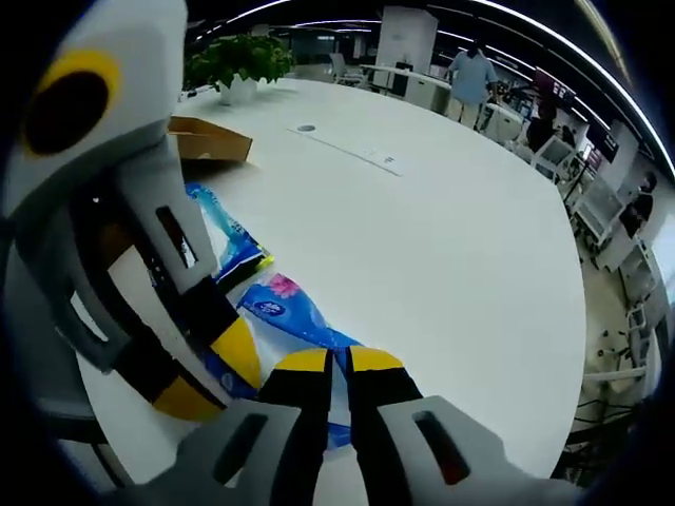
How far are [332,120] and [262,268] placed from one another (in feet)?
1.48

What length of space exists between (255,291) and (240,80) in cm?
77.8

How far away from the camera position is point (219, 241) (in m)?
0.19

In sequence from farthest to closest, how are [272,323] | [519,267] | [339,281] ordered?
[519,267], [339,281], [272,323]

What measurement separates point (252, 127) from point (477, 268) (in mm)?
555

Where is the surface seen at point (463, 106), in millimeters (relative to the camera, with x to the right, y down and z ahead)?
(1392, -1590, 1815)

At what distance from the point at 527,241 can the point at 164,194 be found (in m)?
0.45

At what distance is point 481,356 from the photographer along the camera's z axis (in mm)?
172

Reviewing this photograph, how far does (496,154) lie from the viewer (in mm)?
521

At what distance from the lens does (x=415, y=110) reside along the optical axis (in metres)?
0.68

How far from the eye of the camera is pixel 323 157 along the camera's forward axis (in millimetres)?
368

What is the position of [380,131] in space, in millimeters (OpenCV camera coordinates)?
(100, -284, 475)

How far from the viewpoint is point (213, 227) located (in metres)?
0.20

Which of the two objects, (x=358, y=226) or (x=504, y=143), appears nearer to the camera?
(x=358, y=226)

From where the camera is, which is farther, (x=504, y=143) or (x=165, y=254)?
(x=504, y=143)

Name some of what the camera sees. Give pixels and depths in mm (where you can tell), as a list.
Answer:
- blue tissue pack [283,316]: 136 mm
- white table [452,244]: 263 mm
- cardboard shoe box [206,140]: 243 mm
- potted plant [234,62]

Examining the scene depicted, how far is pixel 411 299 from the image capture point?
0.21 meters

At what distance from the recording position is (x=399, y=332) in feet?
0.62
